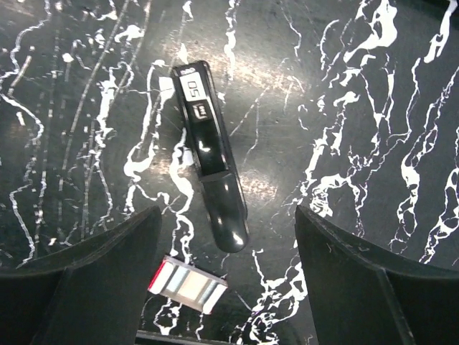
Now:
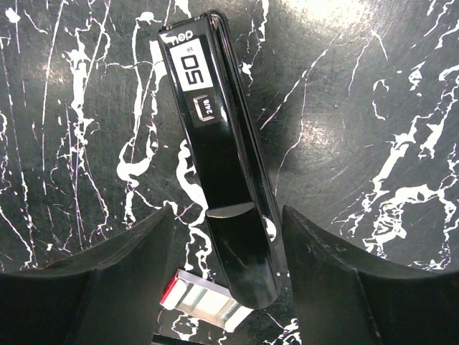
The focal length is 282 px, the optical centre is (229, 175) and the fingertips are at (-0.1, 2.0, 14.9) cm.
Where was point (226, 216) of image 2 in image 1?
[213, 179]
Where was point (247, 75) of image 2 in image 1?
[221, 100]
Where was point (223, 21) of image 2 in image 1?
[208, 67]
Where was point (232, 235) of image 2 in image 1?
[217, 192]
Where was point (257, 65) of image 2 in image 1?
[228, 94]
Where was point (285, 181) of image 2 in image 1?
[247, 173]
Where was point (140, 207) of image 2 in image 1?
[139, 198]
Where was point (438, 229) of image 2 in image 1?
[352, 207]
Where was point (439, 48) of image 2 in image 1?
[331, 87]
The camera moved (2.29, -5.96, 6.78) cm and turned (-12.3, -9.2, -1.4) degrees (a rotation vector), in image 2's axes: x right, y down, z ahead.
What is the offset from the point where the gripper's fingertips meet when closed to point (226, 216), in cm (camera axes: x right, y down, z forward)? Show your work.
In image 1: (213, 179)
Lens distortion: small
Corrected for the turn = (213, 179) rotated by (12.3, 9.2, 1.4) degrees = (259, 118)
Disparity in y = 118 - 216 = -98 px
Pixels from centre = 118 - 175 = -57 px
Depth = (focal length * move down - pixels from centre * move ahead) / disparity = (282 * (-5.96) - (-57) * 6.78) / (-98) = (-1680.72 - (-386.46)) / (-98) = -1294.26 / (-98) = 13.2 cm
Right of the camera = (x - centre x) * depth / focal length = (226 - 229) * 13.2 / 282 = -0.1 cm
Down from the camera = (y - centre y) * depth / focal length = (216 - 175) * 13.2 / 282 = 1.9 cm
Offset = (right, down, depth) - fingertips = (-0.1, 1.9, 13.2) - (-0.1, 2.0, 14.9) = (0.0, -0.1, -1.7) cm
Would closing now pinch that exact spot? maybe
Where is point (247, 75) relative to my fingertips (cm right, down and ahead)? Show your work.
In image 1: (221, 100)
Lens distortion: small
Corrected for the turn = (221, 100) rotated by (12.3, 9.2, 1.4) degrees = (271, 29)
Disparity in y = 29 - 75 = -46 px
Pixels from centre = 29 - 175 = -146 px
Depth = (focal length * move down - pixels from centre * move ahead) / disparity = (282 * (-5.96) - (-146) * 6.78) / (-46) = (-1680.72 - (-989.88)) / (-46) = -690.84 / (-46) = 15.0 cm
Right of the camera = (x - centre x) * depth / focal length = (247 - 229) * 15.0 / 282 = 1.0 cm
Down from the camera = (y - centre y) * depth / focal length = (75 - 175) * 15.0 / 282 = -5.3 cm
Offset = (right, down, depth) - fingertips = (1.0, -5.3, 15.0) - (-0.1, 2.0, 14.9) = (1.1, -7.3, 0.1) cm
Would closing now pinch that exact spot? no
